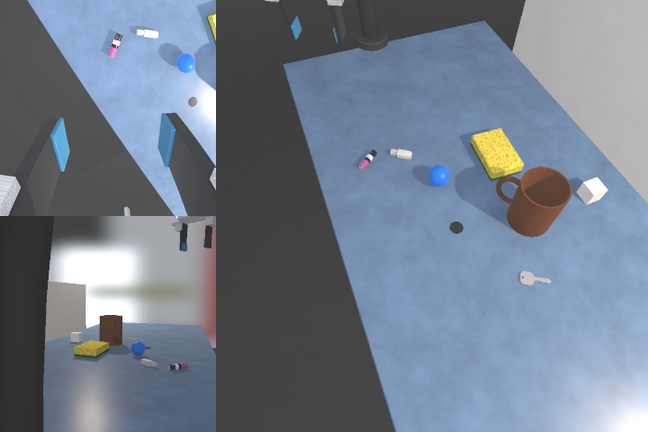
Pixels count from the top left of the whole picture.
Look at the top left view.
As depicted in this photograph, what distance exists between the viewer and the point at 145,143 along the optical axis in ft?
1.433

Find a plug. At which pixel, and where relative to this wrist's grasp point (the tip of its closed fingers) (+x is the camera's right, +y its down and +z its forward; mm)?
(147, 33), offset (77, -165, 223)

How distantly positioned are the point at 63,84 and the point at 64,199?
1.500m

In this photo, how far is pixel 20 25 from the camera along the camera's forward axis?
1084 mm

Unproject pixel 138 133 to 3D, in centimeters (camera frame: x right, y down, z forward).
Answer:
(7.9, 6.4, 42.3)

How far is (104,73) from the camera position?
0.360 meters

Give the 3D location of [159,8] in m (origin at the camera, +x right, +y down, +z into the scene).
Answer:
(0.107, -0.211, 0.300)

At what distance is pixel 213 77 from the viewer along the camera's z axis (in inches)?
14.23

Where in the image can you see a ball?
[185,63]

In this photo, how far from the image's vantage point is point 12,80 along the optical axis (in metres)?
1.265

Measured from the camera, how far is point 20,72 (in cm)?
123.8

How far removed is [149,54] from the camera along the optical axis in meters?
0.343

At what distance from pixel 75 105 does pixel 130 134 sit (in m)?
0.997

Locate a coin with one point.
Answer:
[192,102]

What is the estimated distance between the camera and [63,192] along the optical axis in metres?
1.830

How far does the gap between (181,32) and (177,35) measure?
0.54 inches

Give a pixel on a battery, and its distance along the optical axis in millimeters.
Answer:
[115,45], 322 millimeters
